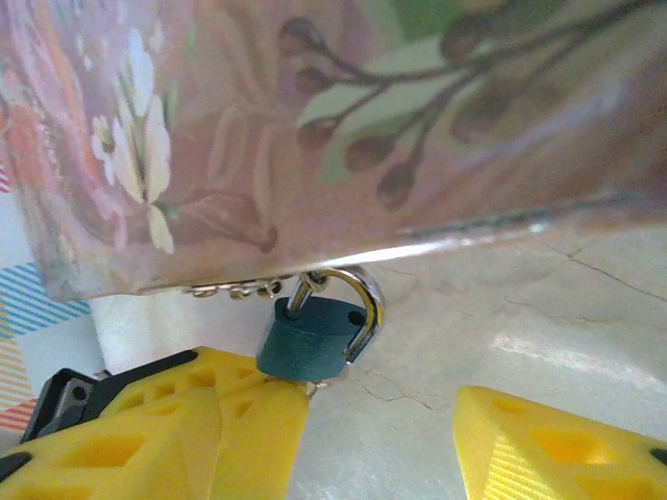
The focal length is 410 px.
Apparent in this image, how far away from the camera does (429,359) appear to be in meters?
0.143

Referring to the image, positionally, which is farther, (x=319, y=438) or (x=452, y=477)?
(x=319, y=438)

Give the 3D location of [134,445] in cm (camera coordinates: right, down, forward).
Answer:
(-3.2, 3.2, 6.7)

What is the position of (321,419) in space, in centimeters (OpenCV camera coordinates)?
(-0.4, 8.3, 20.1)

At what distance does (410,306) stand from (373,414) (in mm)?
58

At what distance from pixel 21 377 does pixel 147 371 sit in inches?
20.14

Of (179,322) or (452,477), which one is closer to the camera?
(452,477)

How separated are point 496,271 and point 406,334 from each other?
0.044m

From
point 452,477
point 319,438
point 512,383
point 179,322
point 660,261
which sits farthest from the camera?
point 179,322

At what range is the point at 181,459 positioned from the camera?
0.069 metres

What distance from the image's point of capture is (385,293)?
0.150 m

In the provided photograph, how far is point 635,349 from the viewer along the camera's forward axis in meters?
0.098

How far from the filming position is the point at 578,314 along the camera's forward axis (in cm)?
10.5

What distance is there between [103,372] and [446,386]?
58.4 cm

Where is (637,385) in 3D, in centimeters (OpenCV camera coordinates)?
(7.6, 3.3, 10.0)

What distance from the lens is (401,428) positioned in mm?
162

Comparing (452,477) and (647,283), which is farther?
(452,477)

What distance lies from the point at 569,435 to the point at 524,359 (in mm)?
54

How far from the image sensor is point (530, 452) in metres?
0.063

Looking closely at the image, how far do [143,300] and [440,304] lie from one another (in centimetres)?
28.9

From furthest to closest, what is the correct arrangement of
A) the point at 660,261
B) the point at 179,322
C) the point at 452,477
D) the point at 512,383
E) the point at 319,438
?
the point at 179,322 > the point at 319,438 > the point at 452,477 > the point at 512,383 > the point at 660,261

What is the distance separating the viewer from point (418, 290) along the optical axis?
139mm

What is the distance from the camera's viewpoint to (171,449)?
0.211 feet
